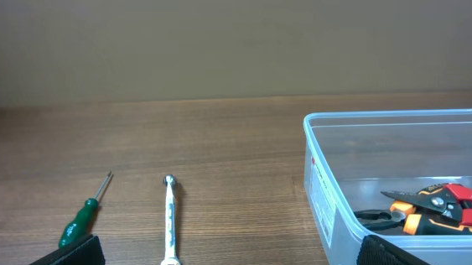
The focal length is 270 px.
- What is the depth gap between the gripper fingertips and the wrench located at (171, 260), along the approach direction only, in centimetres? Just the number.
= 12.4
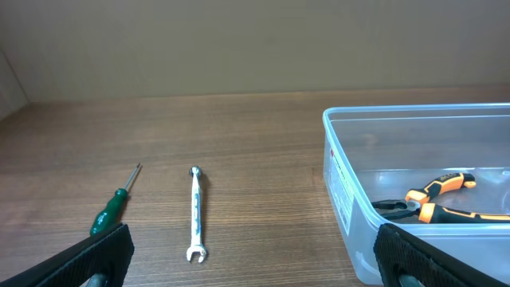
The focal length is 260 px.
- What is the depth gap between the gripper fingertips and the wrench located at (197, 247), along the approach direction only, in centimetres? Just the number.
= 12.4
